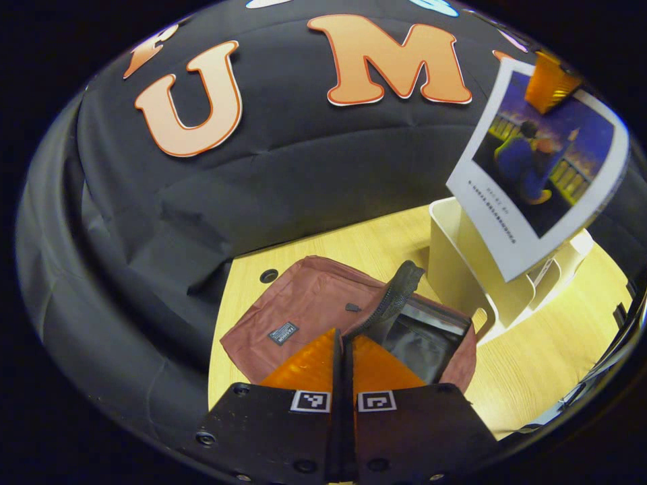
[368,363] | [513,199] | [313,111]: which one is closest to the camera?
[368,363]

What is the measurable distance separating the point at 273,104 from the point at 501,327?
0.656 m

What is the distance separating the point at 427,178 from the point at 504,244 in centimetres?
46.7

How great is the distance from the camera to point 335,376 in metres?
0.084

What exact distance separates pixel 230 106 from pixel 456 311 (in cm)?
60.6

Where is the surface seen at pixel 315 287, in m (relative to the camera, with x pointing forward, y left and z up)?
(0.383, 0.016, -0.094)

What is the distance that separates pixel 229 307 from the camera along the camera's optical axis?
0.508 metres

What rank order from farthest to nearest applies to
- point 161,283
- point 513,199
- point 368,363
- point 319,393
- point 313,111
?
point 161,283 > point 313,111 > point 513,199 > point 368,363 > point 319,393

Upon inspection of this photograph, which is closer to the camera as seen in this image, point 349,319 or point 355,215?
point 349,319

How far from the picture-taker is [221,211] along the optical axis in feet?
1.719

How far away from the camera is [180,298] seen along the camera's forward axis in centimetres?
50.2

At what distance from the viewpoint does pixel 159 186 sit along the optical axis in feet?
1.384

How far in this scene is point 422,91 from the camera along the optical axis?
0.343m

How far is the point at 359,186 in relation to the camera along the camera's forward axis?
1.778 feet

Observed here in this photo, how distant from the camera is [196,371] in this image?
0.456 m

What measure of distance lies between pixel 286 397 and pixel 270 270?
54.2cm

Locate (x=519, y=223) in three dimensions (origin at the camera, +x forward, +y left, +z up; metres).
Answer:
(0.136, -0.178, 0.021)

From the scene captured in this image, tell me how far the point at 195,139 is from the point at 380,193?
499mm

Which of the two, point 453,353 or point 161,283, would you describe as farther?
point 161,283

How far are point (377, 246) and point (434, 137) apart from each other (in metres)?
0.372

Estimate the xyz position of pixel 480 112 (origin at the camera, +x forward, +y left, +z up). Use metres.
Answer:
(0.370, -0.428, 0.419)

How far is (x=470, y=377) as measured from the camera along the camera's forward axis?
195 millimetres

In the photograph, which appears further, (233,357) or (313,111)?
(313,111)
